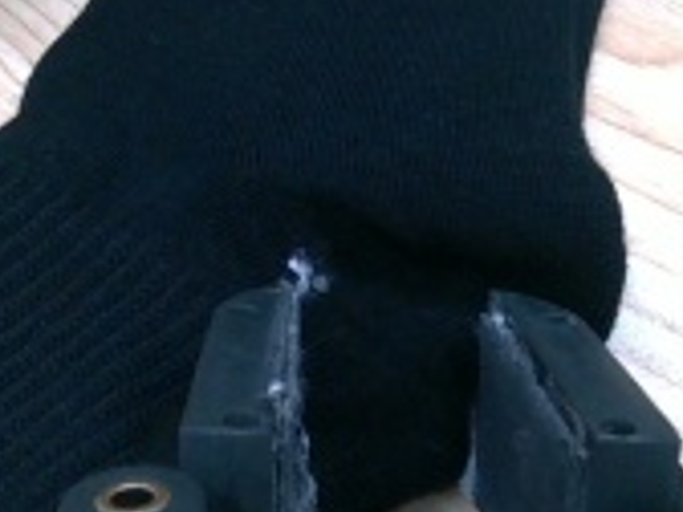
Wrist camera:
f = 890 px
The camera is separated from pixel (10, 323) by 0.102 m.
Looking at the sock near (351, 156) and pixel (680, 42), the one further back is pixel (680, 42).
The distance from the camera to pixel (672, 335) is 0.119 m.
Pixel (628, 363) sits 0.117 m from the camera.
